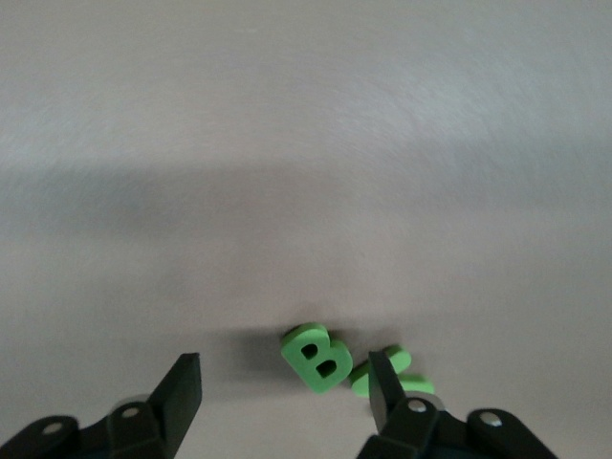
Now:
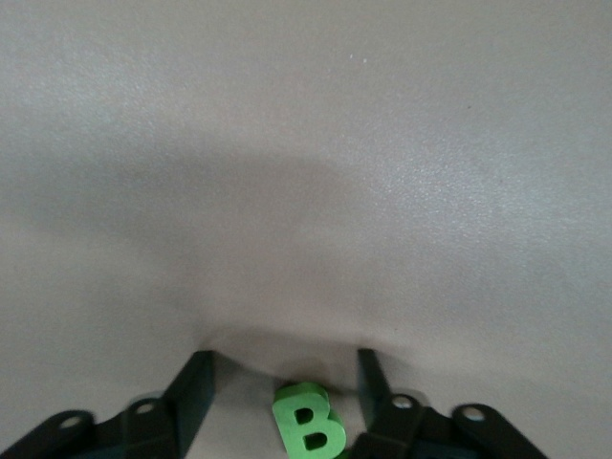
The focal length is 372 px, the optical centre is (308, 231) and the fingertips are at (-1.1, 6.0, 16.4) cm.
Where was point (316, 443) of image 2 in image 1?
[328, 370]
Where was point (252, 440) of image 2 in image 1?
[267, 377]
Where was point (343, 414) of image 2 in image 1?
[346, 339]
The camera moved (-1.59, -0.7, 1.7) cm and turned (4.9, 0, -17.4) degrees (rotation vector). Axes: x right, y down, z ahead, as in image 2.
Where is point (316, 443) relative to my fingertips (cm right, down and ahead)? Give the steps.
In image 1: (328, 370)
Lens distortion: small
With the camera's turn undone = (328, 370) rotated by (-4.9, 0, 17.4) degrees = (280, 407)
Disparity in x = 280 - 316 = -36 px
Pixels from centre = 280 - 308 = -28 px
Depth = (focal length * move right - pixels from centre * move ahead) / disparity = (372 * (-1.59) - (-28) * 1.7) / (-36) = (-591.48 - (-47.6)) / (-36) = -543.88 / (-36) = 15.1 cm
Right of the camera = (x - centre x) * depth / focal length = (316 - 308) * 15.1 / 372 = 0.3 cm
Down from the camera = (y - centre y) * depth / focal length = (443 - 231) * 15.1 / 372 = 8.6 cm
From the fingertips = (right, down, depth) - fingertips = (0.3, 8.6, 15.1) - (-1.1, 6.0, 16.4) = (1.4, 2.6, -1.3) cm
Would the fingertips close on that exact spot? no
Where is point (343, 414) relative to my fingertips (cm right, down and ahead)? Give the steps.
In image 1: (346, 339)
Lens distortion: small
With the camera's turn undone = (346, 339) rotated by (-4.9, 0, 17.4) degrees = (307, 381)
Disparity in x = 307 - 343 = -36 px
Pixels from centre = 307 - 308 = -1 px
Depth = (focal length * move right - pixels from centre * move ahead) / disparity = (372 * (-1.59) - (-1) * 1.7) / (-36) = (-591.48 - (-1.7)) / (-36) = -589.78 / (-36) = 16.4 cm
Right of the camera = (x - centre x) * depth / focal length = (343 - 308) * 16.4 / 372 = 1.5 cm
Down from the camera = (y - centre y) * depth / focal length = (414 - 231) * 16.4 / 372 = 8.1 cm
From the fingertips = (right, down, depth) - fingertips = (1.5, 8.1, 16.4) - (-1.1, 6.0, 16.4) = (2.6, 2.1, 0.0) cm
Would the fingertips close on that exact spot? no
